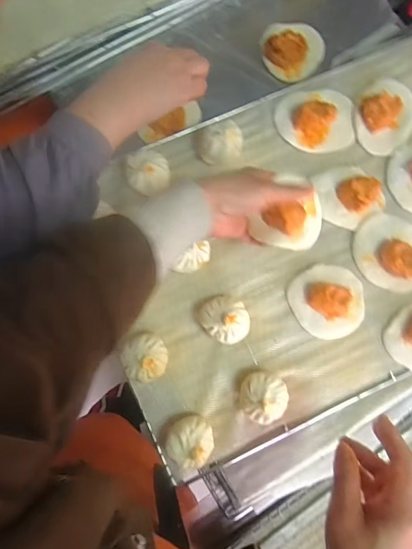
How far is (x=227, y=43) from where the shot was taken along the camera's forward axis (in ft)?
1.901

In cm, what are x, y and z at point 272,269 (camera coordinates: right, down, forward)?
(8.2, -0.6, 49.0)

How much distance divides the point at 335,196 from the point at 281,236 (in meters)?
0.117

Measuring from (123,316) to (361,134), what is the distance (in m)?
0.395

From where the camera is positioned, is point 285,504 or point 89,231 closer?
point 89,231

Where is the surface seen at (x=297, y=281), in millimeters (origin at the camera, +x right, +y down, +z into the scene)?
(112, 9, 490)

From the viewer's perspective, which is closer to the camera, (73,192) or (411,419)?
(73,192)

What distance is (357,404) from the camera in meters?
0.494

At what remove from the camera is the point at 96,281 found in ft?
0.952

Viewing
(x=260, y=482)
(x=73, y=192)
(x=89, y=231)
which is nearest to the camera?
(x=89, y=231)

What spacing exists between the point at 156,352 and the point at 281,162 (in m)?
0.286

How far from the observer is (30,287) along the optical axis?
259 millimetres

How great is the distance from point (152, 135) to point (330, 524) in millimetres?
485

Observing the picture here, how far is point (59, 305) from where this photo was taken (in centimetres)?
26.8

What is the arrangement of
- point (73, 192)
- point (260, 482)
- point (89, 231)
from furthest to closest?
point (260, 482) > point (73, 192) > point (89, 231)

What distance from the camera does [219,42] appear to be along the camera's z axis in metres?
0.580

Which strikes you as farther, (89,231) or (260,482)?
(260,482)

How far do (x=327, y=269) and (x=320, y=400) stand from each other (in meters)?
0.162

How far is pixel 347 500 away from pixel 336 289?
0.735ft

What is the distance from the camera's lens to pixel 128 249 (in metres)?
0.309

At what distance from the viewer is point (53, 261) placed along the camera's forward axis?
0.278 metres

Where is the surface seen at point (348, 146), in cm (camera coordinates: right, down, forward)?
(18.3, -16.4, 51.0)

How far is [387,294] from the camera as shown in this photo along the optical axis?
1.635ft
